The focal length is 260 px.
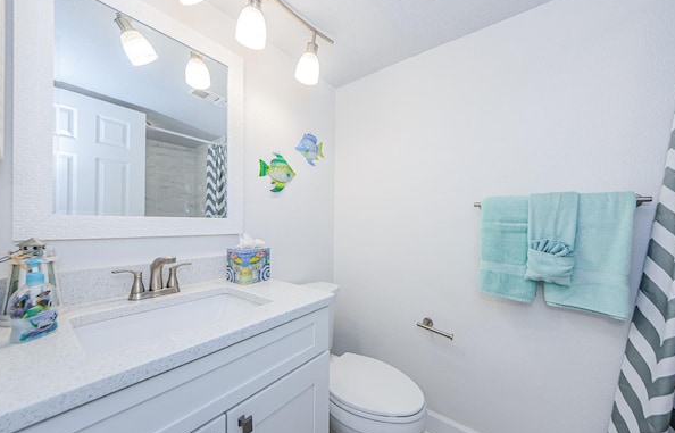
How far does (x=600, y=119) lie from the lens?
1.10 m

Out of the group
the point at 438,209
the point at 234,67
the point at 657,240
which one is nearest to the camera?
the point at 657,240

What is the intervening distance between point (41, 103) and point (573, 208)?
74.2 inches

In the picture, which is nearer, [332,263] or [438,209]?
[438,209]

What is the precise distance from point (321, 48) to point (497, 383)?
1964 millimetres

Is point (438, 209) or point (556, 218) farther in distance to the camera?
point (438, 209)

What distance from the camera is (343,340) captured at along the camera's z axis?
1.84 metres

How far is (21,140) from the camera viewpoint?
722 millimetres

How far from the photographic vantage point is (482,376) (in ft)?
4.35

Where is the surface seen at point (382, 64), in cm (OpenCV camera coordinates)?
(27, -94, 163)

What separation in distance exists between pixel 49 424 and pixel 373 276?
1.48 metres

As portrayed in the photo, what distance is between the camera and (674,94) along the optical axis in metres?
0.99

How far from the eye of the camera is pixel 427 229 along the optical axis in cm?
150

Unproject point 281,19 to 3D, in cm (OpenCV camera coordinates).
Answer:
(-28, -96, 127)

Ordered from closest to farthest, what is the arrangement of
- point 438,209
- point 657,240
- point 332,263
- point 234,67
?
point 657,240 → point 234,67 → point 438,209 → point 332,263

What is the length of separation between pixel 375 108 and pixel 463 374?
5.28 feet

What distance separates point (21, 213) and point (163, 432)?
738 mm

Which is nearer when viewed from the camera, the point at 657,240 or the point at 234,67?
the point at 657,240

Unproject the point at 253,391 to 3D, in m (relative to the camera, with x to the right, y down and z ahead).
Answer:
(-0.24, 0.50, 0.73)

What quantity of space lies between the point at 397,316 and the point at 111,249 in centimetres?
145

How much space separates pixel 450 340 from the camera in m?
1.42

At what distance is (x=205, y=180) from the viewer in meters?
1.16

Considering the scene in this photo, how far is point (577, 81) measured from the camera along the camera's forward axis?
1.14 metres
